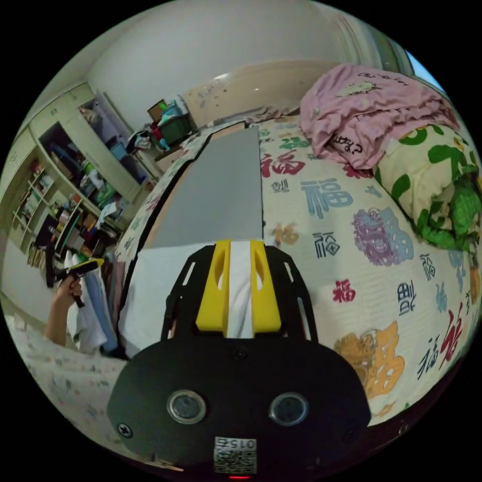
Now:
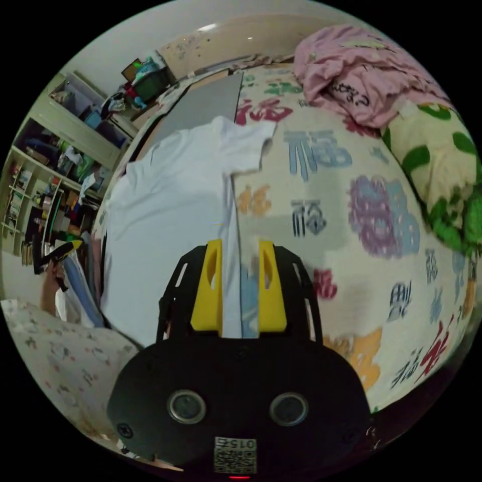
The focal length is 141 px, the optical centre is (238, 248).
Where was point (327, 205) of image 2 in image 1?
[338, 234]
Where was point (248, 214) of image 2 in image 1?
[281, 244]
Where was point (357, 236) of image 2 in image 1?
[363, 253]
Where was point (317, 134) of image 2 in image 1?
[324, 182]
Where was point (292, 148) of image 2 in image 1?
[308, 195]
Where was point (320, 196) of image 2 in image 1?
[332, 228]
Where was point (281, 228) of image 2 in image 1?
[307, 253]
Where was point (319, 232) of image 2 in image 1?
[335, 253]
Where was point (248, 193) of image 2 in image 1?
[279, 228]
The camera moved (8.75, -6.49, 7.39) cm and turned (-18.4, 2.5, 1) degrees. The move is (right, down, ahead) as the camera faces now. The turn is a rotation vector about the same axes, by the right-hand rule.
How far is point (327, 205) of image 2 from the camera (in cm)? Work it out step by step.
Same point in image 1: (338, 234)
Lens distortion: too large to triangulate
Estimated depth ≈ 26.0 cm
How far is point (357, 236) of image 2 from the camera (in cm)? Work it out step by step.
Same point in image 1: (363, 253)
Lens distortion: too large to triangulate
Estimated depth ≈ 22.8 cm
